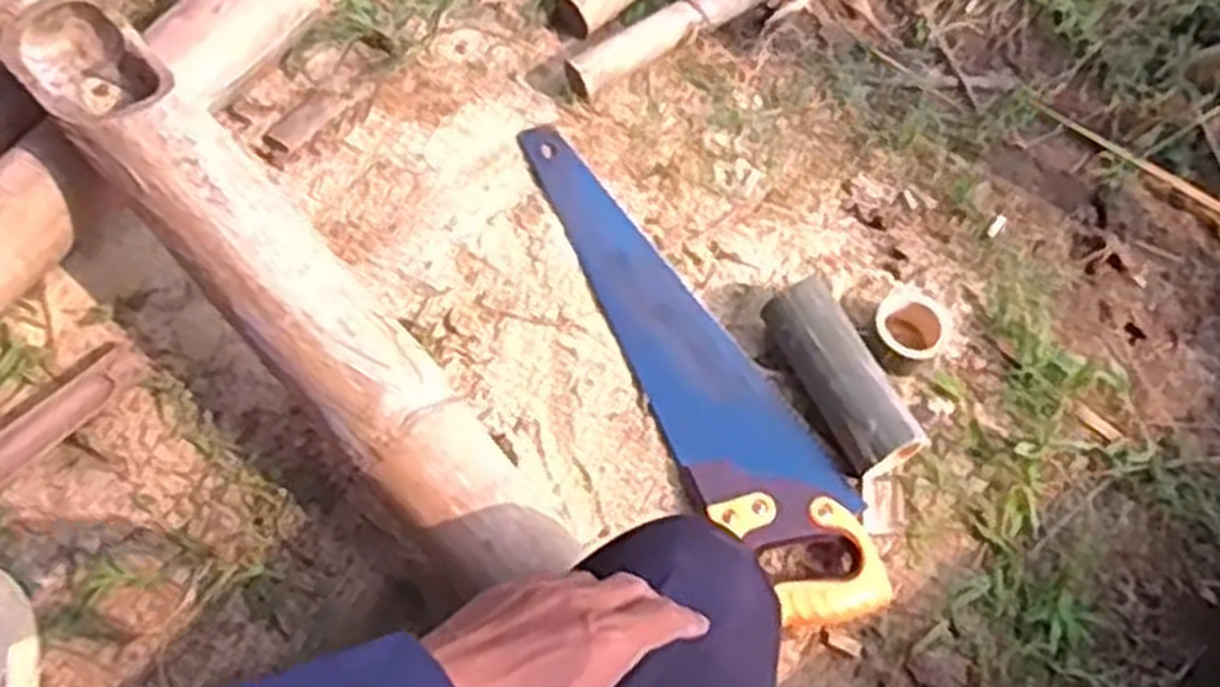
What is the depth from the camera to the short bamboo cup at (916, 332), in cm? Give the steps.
Opposite edges: (904, 289), (904, 376)
Real size parallel to the image plane ≈ 7.7 cm
Apparent size = 376 - 289 = 87 px
Focal length ≈ 1090 px
Depth = focal length × real size / apparent size = 1090 × 7.7 / 87 = 96.5 cm
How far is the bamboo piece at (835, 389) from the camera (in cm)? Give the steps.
Opposite edges: (782, 290), (898, 465)
Real size parallel to the image plane ≈ 17.5 cm
Apparent size = √((898 - 782)² + (465 - 290)²) = 210 px
Depth = focal length × real size / apparent size = 1090 × 17.5 / 210 = 90.8 cm
